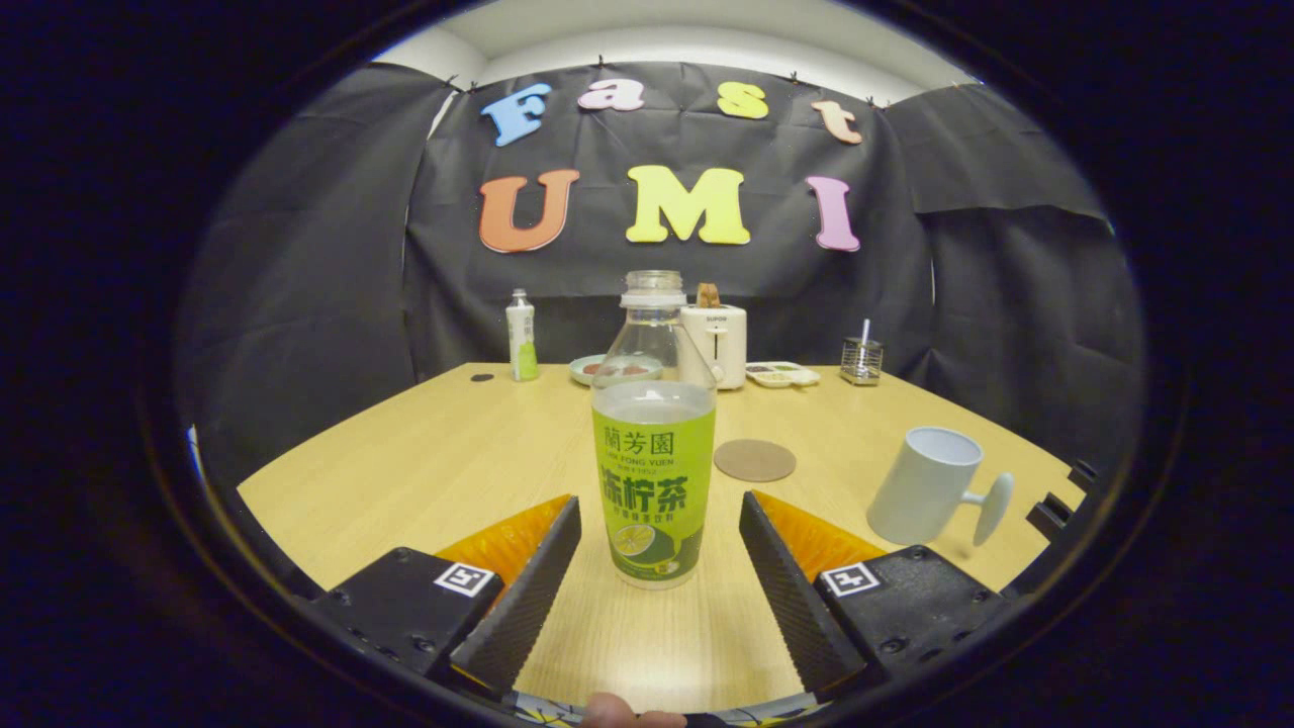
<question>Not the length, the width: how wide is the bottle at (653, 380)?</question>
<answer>About 5.2 cm</answer>
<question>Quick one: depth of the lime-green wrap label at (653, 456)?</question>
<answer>About 13.2 cm</answer>
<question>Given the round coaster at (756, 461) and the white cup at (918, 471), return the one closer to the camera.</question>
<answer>The white cup</answer>
